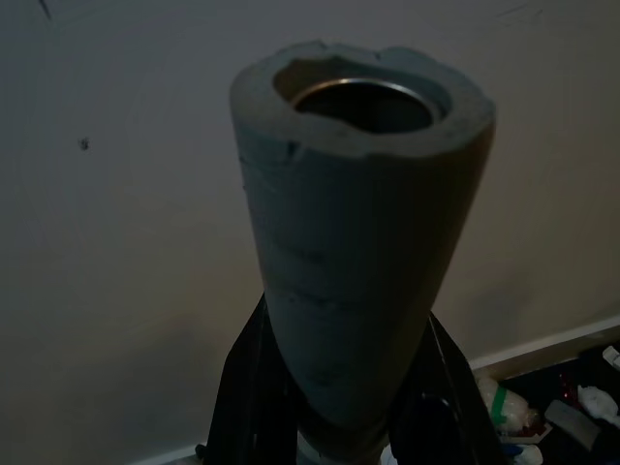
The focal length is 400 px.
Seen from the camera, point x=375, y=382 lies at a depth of 6.2 centimetres.
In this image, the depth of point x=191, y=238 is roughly 35.3 centimetres.
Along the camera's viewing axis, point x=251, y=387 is 6.3 centimetres out.
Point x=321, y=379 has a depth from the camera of 6.2 centimetres.
